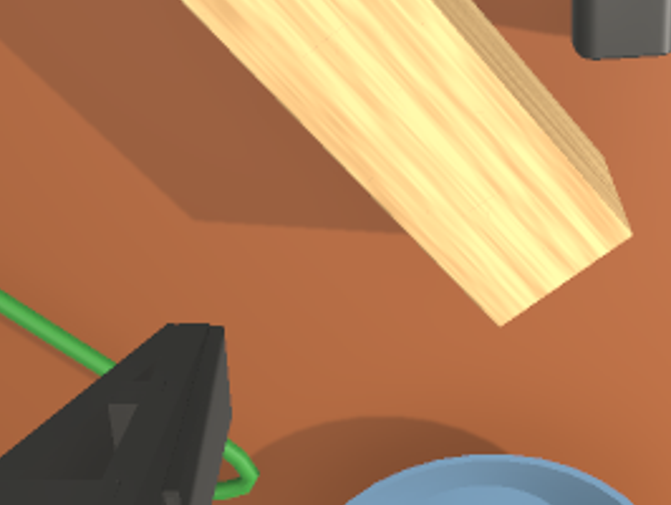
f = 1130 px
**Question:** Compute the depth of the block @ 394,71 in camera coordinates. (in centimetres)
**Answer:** Roughly 29.6 cm from the viewpoint.

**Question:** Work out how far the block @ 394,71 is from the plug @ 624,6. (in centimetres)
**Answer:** They're about 7.4 cm apart.

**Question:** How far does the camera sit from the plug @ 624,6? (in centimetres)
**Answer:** Looks like 31.7 cm.

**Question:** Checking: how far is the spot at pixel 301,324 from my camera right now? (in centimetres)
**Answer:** That's 40.2 cm.

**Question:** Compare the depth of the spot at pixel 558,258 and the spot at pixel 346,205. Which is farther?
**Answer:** The spot at pixel 346,205 is the more distant one.

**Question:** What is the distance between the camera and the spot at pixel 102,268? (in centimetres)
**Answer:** 39.4 cm from the camera.

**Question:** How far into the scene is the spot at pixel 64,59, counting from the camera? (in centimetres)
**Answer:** Looks like 35.6 cm.

